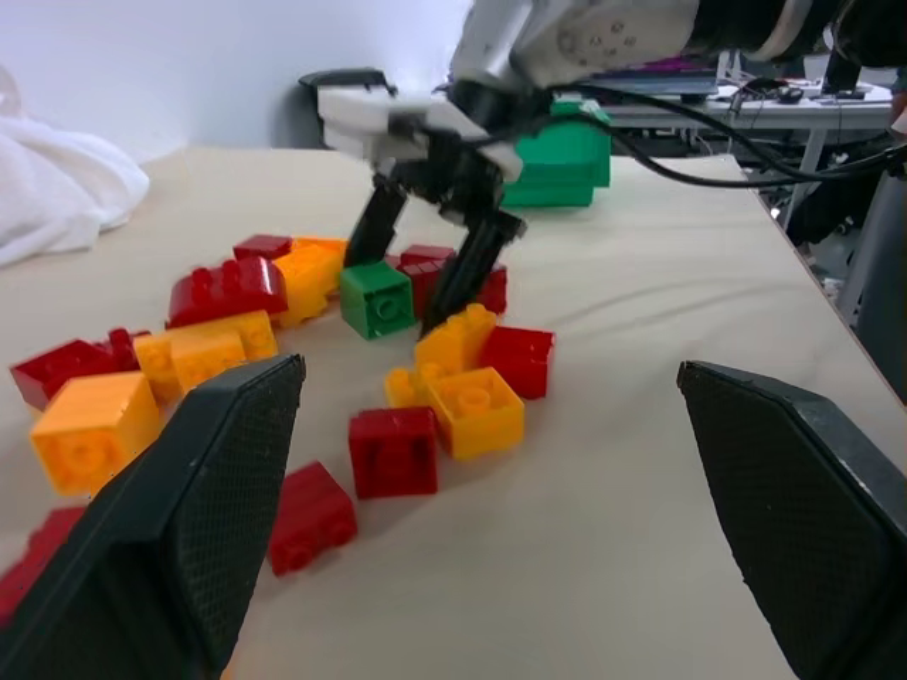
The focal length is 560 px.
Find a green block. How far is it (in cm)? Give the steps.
Pixel: (376, 293)
Edge pixels: (370, 265), (382, 335)
Apparent span = √((382 - 370)² + (335 - 265)²) = 71 px
Real span ≈ 4.1 cm
Distance from the camera = focal length × real span / apparent span = 560 × 4.1 / 71 = 32.3 cm
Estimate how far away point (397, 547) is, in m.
0.191
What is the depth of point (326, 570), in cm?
18.3
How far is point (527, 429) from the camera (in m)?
0.242
